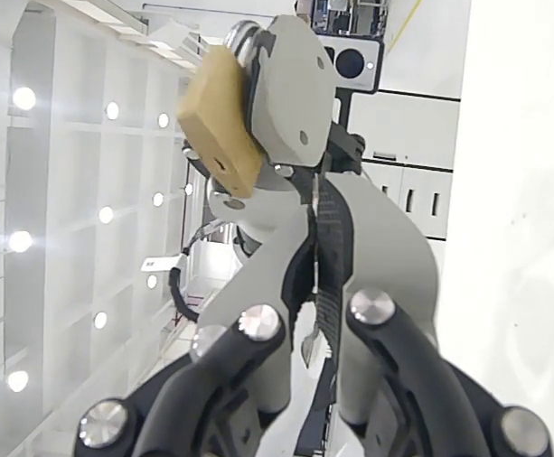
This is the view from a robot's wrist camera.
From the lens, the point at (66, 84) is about 477 cm away.
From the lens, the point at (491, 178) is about 46 cm away.
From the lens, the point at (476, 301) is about 49 cm away.
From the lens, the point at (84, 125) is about 510 cm away.
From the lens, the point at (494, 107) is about 46 cm away.
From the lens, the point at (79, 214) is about 528 cm away.
